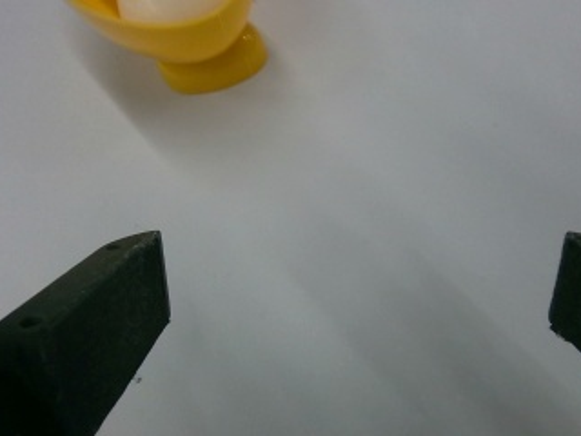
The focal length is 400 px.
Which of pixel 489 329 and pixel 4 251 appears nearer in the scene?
pixel 489 329

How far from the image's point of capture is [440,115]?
0.166 metres

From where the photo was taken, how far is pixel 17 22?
226 mm

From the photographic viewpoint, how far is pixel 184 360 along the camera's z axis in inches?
5.60

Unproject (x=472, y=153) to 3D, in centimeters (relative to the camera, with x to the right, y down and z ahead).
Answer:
(7.5, -2.7, 15.6)

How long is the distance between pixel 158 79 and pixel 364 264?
0.134 meters

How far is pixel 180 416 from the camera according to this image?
0.135m

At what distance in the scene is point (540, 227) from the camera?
14.1cm

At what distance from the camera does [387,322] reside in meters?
0.136

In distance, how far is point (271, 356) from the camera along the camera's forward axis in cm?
13.8

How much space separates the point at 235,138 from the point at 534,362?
14.4 centimetres

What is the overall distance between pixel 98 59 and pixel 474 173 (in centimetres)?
19.0

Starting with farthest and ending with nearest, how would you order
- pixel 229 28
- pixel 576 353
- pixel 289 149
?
1. pixel 289 149
2. pixel 229 28
3. pixel 576 353

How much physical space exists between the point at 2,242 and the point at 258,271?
0.361 ft

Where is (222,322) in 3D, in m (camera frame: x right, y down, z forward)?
(-0.024, 0.038, 0.145)

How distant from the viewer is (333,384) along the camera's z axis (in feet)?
0.432

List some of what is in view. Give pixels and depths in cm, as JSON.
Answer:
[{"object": "bowl", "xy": [202, 44], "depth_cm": 14.6}]

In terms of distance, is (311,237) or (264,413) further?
(311,237)
